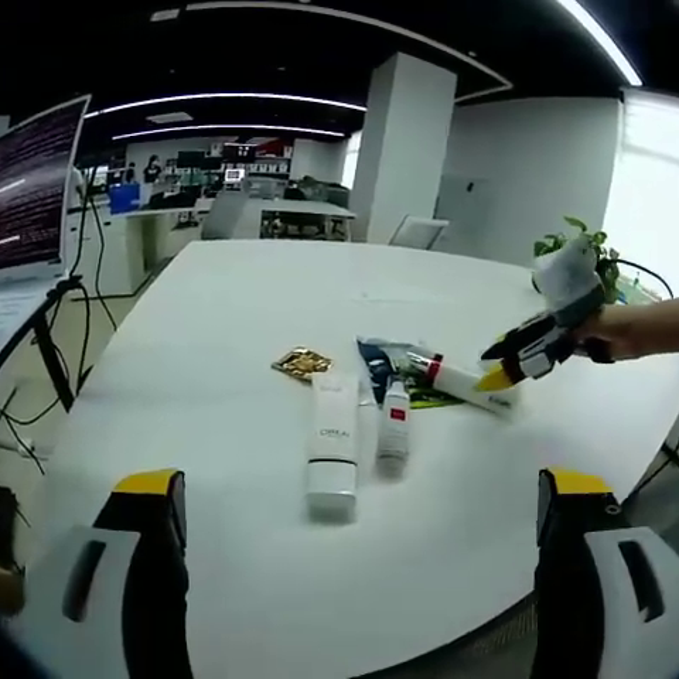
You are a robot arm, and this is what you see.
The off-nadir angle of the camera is 61°.
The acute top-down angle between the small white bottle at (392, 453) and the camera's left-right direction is 80°.
